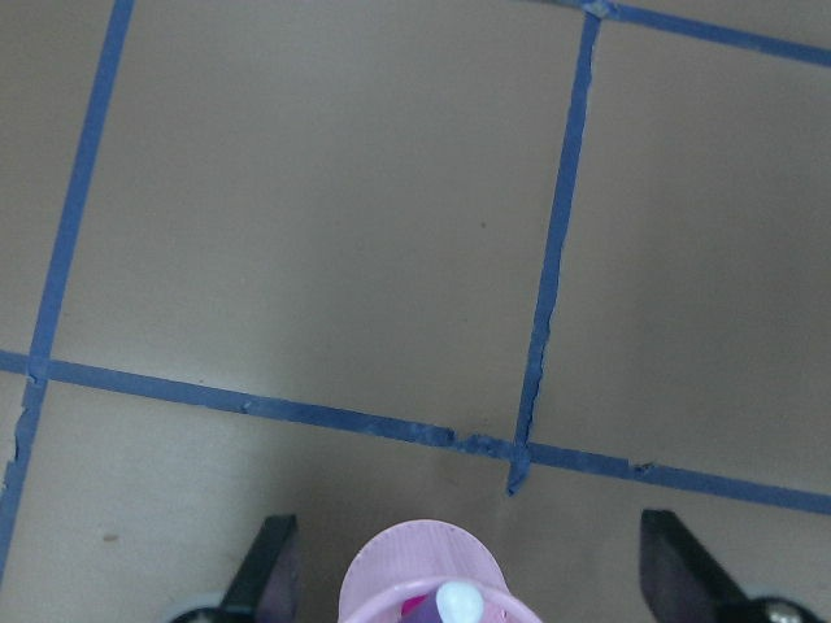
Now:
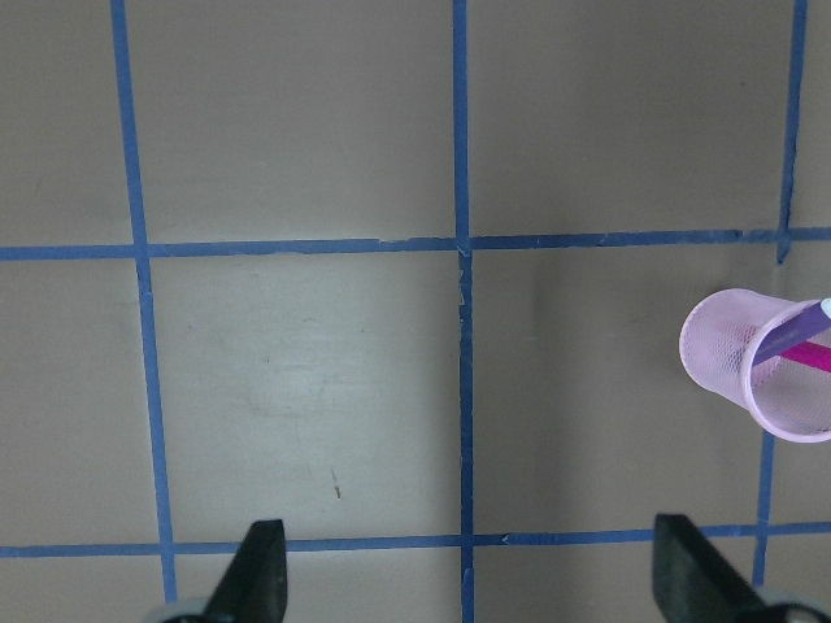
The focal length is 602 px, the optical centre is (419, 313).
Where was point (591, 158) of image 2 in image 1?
[253, 284]
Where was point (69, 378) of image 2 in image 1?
out of view
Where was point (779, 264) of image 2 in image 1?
[509, 495]
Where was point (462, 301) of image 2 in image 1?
[13, 457]
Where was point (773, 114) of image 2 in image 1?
[520, 276]
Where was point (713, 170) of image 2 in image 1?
[427, 336]
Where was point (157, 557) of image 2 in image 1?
out of view
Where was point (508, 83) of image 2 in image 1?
[156, 160]
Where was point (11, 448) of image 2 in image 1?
out of view
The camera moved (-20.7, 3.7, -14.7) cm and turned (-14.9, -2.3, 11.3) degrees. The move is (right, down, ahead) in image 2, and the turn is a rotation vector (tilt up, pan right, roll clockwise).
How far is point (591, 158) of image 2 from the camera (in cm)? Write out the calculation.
In image 1: (253, 284)
Lens distortion: small
Corrected for the turn = (253, 284) rotated by (14.9, 2.3, -11.3) degrees = (254, 156)
Shift in x = 254 − 591 = -337 px
Pixels from centre = 254 − 419 = -165 px
Depth = (focal length × move right − pixels from centre × move ahead) ÷ shift = (602 × (-20.7) − (-165) × (-14.7)) ÷ (-337) = (-12461.4 − 2425.5) ÷ (-337) = -14886.9 ÷ (-337) = 44.2 cm
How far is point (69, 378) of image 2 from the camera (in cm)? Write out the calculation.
In image 1: out of view, so can't triangulate
Depth by eye ≈ 46.0 cm
